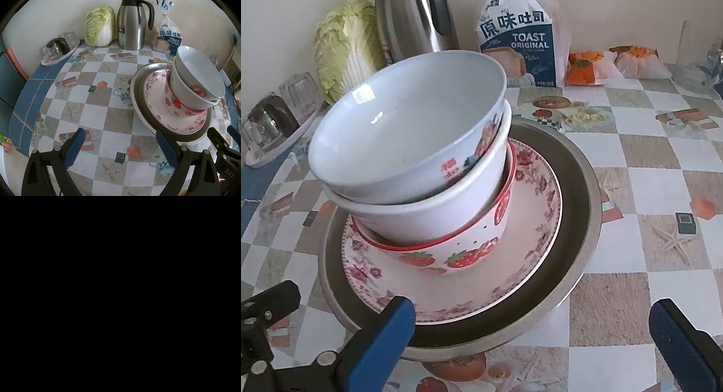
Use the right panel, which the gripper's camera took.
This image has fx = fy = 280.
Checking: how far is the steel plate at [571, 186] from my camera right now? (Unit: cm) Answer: It's 19.9 cm away.
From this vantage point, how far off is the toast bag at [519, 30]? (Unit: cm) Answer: That's 34.8 cm.
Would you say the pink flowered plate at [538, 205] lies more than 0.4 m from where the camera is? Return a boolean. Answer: False
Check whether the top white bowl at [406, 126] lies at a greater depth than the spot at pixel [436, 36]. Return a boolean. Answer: False
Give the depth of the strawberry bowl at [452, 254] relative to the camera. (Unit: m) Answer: Roughly 0.156 m.
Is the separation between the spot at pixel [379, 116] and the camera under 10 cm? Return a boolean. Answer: False
